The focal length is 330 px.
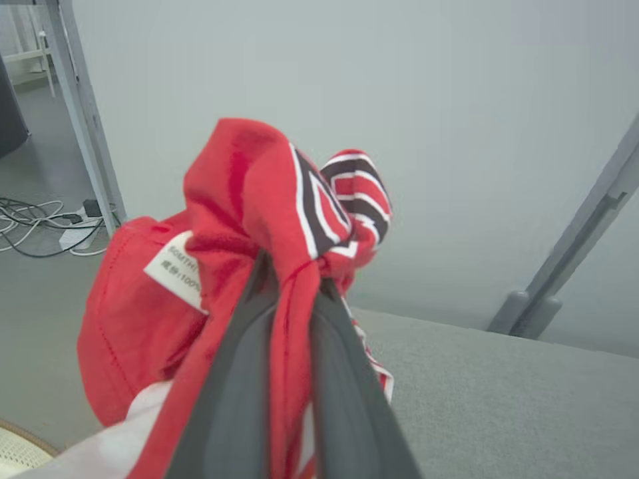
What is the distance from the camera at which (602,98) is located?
49.5 centimetres

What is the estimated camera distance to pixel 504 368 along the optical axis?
0.442 meters

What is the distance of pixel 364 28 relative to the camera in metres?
0.490

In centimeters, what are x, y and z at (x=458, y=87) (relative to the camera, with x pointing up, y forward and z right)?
(24.0, 51.9, 21.8)

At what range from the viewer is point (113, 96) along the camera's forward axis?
2.019 ft

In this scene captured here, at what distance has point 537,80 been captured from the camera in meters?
0.496

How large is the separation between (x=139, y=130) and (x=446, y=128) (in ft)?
1.969

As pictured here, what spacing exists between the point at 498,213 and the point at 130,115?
0.753m

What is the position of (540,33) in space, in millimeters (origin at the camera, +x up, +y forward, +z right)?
(291, 461, 312)

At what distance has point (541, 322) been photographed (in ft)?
2.537

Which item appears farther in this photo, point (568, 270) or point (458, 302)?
point (458, 302)

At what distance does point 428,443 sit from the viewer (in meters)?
0.349

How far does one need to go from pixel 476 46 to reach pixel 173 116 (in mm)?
542

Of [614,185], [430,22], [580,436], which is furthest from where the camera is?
[614,185]

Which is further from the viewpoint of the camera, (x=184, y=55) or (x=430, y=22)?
(x=184, y=55)

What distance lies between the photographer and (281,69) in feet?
1.783

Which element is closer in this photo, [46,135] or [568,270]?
[568,270]

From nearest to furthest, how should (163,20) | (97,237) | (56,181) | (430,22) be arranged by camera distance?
(430,22)
(163,20)
(97,237)
(56,181)

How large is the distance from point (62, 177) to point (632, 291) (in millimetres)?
1845

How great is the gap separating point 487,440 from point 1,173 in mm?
1848

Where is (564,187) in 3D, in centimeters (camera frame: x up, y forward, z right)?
(9.0, 58.6, 42.6)

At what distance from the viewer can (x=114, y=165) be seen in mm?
717

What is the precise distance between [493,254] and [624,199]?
0.228 m
